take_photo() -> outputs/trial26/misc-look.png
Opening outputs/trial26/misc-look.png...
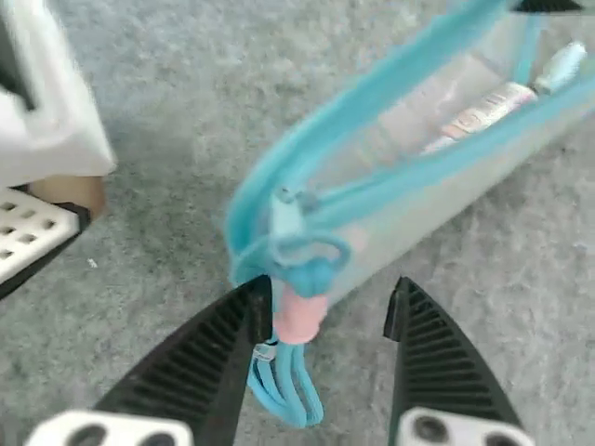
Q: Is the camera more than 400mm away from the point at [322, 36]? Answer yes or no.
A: no
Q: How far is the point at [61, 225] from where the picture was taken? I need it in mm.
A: 189mm
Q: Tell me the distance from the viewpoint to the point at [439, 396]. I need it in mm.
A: 85mm
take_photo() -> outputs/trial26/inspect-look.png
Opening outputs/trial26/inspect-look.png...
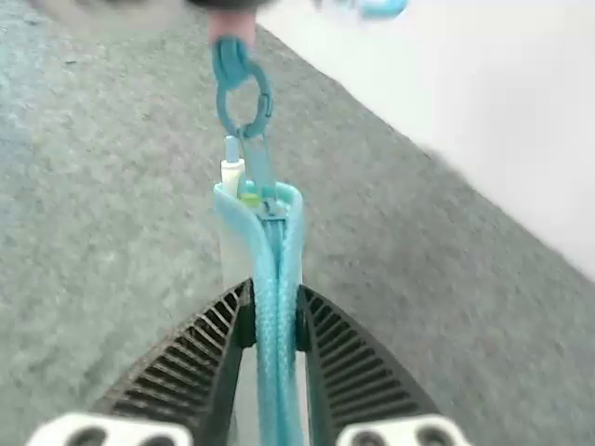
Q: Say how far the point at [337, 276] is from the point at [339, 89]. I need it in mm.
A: 259mm
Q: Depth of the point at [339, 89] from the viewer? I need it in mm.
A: 521mm
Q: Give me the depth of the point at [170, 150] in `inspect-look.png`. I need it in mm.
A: 412mm
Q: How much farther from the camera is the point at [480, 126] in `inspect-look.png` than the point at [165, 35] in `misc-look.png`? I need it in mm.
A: 227mm
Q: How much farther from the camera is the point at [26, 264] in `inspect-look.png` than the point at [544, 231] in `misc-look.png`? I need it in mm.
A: 55mm
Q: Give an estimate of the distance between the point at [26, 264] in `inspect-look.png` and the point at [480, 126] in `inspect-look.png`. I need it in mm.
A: 436mm
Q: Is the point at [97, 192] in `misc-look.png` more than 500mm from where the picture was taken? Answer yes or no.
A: no
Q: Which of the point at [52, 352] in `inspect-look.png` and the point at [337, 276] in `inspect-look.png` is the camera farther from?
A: the point at [337, 276] in `inspect-look.png`
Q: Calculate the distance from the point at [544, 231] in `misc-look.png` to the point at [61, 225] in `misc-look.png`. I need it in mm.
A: 272mm
